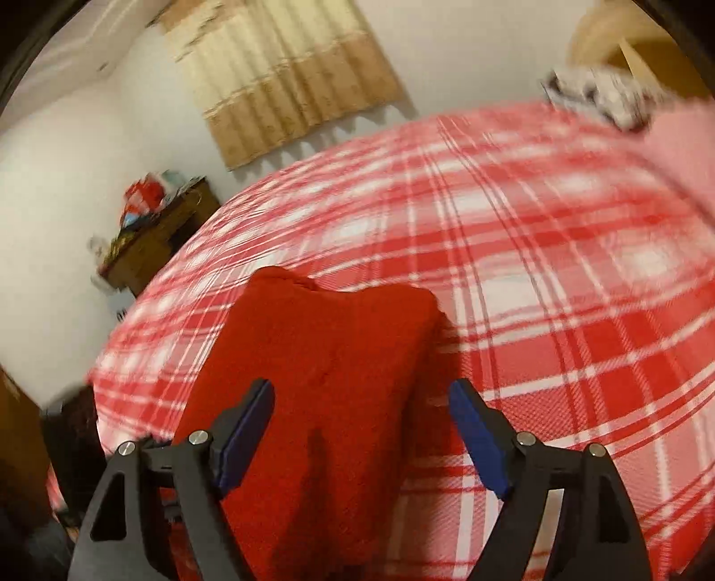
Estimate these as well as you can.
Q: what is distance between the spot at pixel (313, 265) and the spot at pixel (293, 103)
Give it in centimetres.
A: 188.0 centimetres.
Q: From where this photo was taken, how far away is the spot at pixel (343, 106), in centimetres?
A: 154.2 centimetres.
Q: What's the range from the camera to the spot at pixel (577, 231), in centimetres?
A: 21.2 centimetres.
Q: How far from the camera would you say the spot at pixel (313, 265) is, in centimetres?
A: 34.9 centimetres.
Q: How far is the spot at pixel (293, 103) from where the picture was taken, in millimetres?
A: 1520 millimetres.
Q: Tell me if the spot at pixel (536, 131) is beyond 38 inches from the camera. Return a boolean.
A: False
